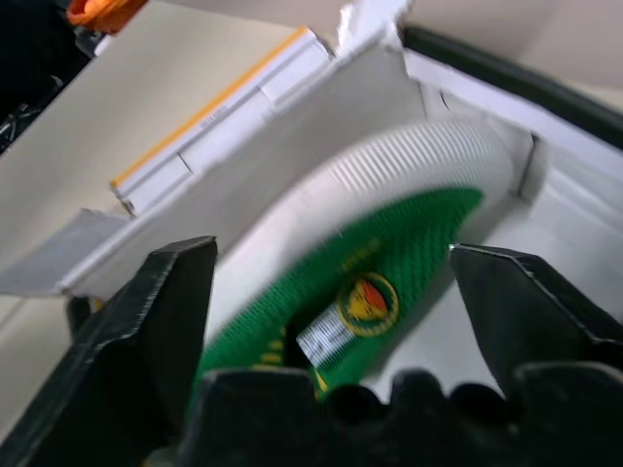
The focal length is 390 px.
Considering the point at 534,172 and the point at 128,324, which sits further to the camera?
the point at 534,172

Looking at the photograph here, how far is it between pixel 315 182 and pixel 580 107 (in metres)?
0.081

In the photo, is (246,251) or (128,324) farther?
(246,251)

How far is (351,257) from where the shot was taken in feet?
0.436

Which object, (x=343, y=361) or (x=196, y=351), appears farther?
(x=343, y=361)

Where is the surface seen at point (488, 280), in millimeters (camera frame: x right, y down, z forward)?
(40, 11, 85)

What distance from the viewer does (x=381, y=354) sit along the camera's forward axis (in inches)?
6.01

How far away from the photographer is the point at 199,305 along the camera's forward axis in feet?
0.273

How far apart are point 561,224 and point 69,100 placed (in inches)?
19.83

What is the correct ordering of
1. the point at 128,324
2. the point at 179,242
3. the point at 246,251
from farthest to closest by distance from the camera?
the point at 246,251, the point at 179,242, the point at 128,324

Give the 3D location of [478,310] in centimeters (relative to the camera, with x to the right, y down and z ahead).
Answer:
(4.0, 1.8, 9.0)

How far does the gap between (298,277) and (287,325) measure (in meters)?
0.019

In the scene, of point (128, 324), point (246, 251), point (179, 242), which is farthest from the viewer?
point (246, 251)

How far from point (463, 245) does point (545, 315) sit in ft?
0.119

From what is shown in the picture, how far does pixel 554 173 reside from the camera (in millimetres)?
140

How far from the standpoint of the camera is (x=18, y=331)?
0.937 ft

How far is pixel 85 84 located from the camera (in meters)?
0.449

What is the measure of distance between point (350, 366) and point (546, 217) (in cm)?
9.6

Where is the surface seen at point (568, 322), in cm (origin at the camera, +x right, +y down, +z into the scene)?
(4.2, 1.5, 6.2)

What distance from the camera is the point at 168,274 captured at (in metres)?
0.069

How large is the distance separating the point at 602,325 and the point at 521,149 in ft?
0.332

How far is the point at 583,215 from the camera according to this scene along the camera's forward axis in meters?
0.136

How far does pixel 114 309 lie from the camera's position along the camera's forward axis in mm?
62
